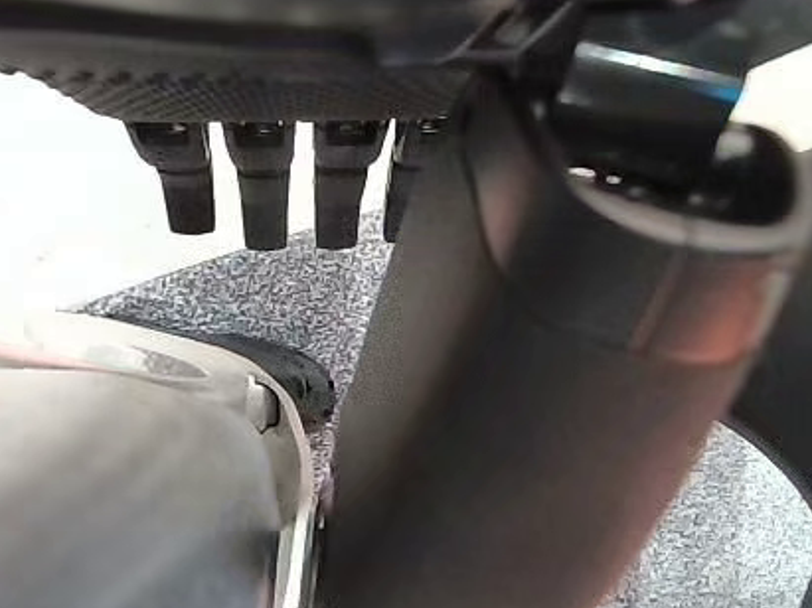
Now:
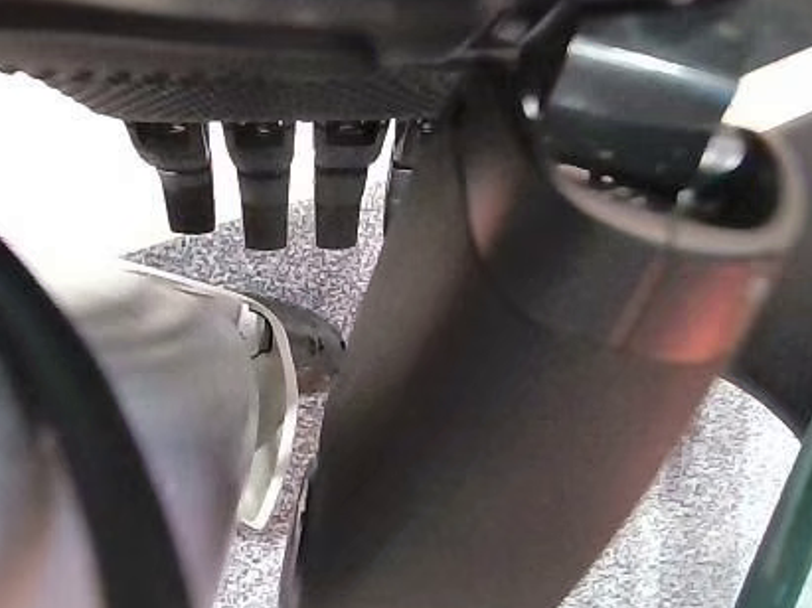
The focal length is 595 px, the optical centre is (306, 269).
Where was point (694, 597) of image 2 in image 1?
out of view
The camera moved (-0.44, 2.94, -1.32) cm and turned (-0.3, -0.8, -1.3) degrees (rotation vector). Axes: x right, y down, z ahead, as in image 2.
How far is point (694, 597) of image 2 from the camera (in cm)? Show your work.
In image 1: out of view, so can't triangulate
Depth by eye ≈ 56.0 cm
